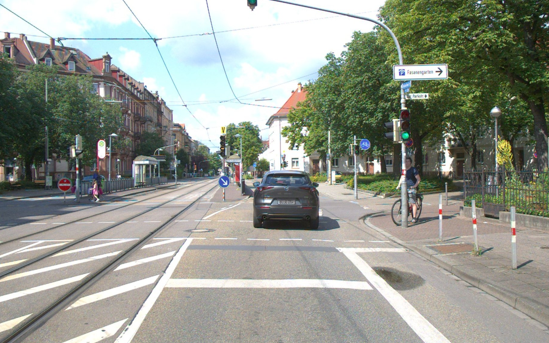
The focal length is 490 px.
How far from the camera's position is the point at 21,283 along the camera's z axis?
6762 millimetres

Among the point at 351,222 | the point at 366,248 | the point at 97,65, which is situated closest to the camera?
the point at 366,248

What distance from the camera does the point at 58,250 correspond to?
9.68 metres

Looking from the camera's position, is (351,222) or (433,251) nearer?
(433,251)

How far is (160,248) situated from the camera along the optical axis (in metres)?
9.43

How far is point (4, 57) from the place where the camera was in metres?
39.8

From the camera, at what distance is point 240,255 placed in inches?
346

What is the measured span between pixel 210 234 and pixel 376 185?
21.2 meters

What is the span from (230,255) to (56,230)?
673 cm

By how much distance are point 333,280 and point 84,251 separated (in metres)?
5.20

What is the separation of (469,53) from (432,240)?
43.2 feet

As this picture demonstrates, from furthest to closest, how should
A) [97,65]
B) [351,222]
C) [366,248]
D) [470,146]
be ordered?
[97,65]
[470,146]
[351,222]
[366,248]

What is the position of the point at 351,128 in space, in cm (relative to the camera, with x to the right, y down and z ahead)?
(533, -282, 3350)

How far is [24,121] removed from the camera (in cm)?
4440

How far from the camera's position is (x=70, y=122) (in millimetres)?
50771

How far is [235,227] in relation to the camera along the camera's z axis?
12888mm

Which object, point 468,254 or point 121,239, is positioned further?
point 121,239

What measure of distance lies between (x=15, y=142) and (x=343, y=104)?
27773 millimetres

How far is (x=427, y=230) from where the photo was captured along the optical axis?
11946mm

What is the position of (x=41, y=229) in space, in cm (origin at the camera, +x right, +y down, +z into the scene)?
(-643, 152, 1353)

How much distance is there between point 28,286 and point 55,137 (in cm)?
4741

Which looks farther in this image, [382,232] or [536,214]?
[382,232]

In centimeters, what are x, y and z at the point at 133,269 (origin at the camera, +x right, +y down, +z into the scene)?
(-216, 143, 747)
